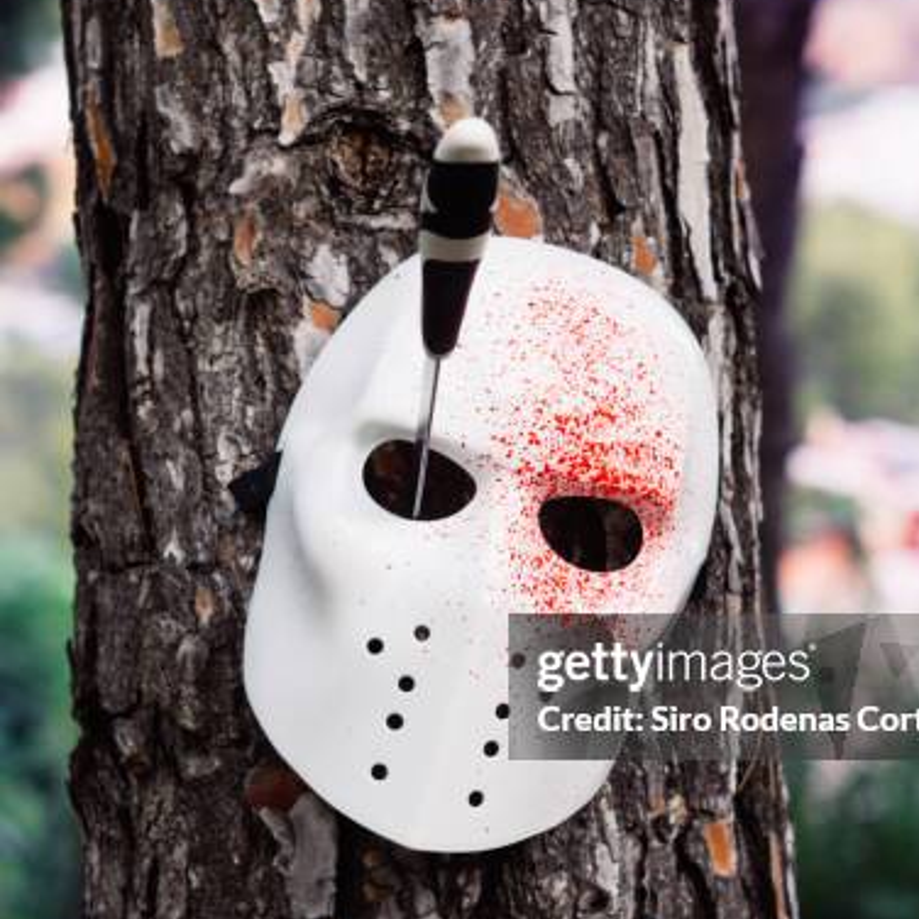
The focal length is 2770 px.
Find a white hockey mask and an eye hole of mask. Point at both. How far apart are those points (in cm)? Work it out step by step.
White hockey mask: pixel (455, 578), depth ≈ 105.5 cm
Eye hole of mask: pixel (404, 475), depth ≈ 109.9 cm
Difference in the image plane ≈ 4.4 cm
Depth difference = 109.9 - 105.5 = 4.4 cm
Straight-line distance = √(difference in the image plane² + depth difference²) = √(4.4² + 4.4²) = 6.2 cm
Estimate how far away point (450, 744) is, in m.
1.049
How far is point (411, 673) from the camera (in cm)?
104.7
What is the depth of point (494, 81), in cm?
109.7
